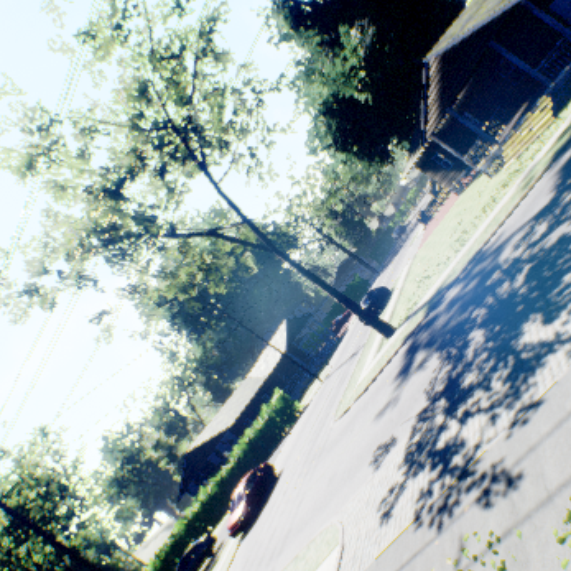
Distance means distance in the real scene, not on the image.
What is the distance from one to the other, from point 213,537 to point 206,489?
51.0ft

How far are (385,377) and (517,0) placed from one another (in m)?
16.1

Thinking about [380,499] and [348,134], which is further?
[348,134]

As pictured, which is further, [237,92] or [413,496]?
[237,92]

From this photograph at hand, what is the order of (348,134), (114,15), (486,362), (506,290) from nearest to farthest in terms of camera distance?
1. (486,362)
2. (506,290)
3. (114,15)
4. (348,134)

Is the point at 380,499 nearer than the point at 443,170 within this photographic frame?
Yes

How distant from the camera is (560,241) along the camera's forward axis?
11.6 metres

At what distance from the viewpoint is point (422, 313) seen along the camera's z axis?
21843 mm

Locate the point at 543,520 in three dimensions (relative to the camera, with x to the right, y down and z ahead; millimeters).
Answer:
(3100, 2805, 5942)

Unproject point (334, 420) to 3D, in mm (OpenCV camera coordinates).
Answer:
(2532, 6503, 25278)

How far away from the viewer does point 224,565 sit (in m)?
28.1

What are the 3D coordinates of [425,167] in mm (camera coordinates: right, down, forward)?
(11225, -9357, 40470)

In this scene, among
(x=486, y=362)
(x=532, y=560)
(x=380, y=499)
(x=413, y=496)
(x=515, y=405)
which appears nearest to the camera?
(x=532, y=560)

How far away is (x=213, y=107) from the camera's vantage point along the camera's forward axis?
27.1 metres

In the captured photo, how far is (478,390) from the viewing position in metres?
10.3

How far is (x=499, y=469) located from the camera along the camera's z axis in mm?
7681

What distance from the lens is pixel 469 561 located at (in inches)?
271

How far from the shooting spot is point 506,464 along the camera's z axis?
7594 millimetres

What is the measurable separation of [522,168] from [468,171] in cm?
1619

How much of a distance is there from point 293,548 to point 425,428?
7.47 metres

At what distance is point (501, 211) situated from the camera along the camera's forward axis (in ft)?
66.0

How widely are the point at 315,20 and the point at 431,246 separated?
20297mm

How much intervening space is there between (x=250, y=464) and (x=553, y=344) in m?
43.8
